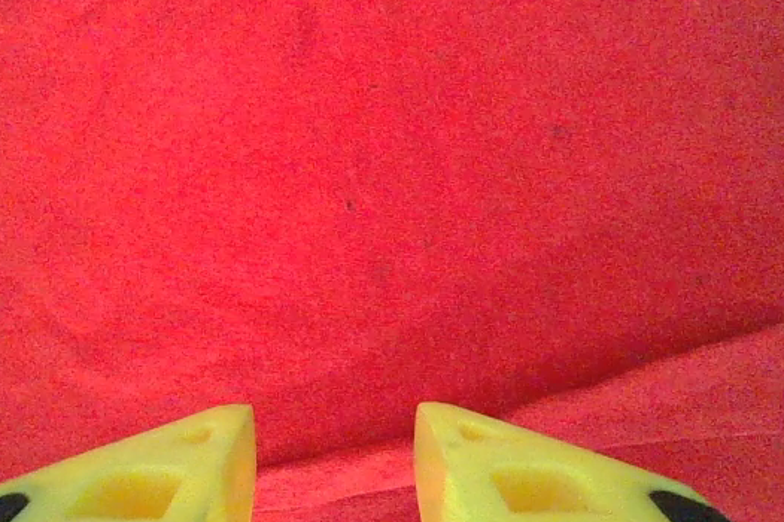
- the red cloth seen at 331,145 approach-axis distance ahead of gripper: 104 mm
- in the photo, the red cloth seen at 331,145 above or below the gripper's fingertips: above
